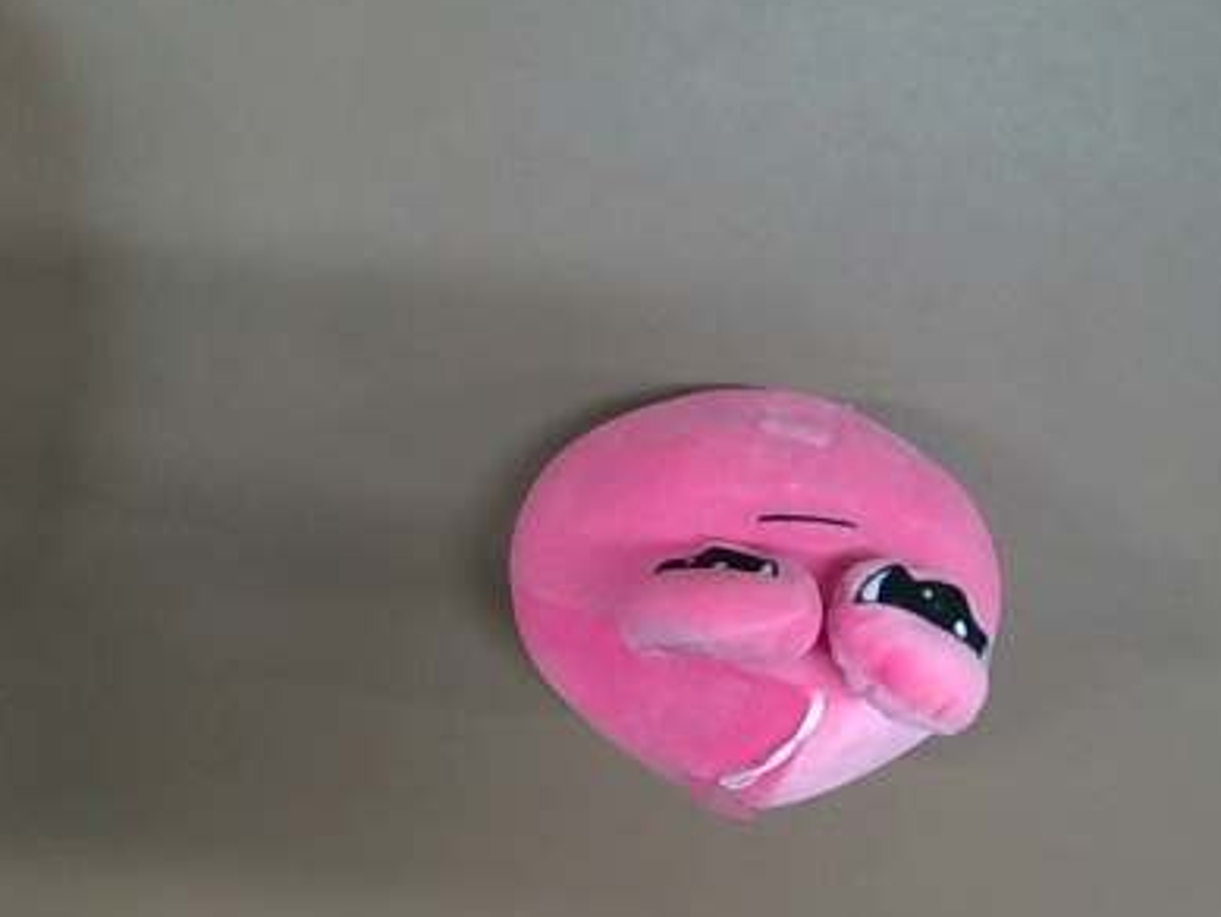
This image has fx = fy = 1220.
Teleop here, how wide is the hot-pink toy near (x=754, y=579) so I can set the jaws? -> 16.9 cm
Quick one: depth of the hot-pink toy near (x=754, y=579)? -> 35.8 cm
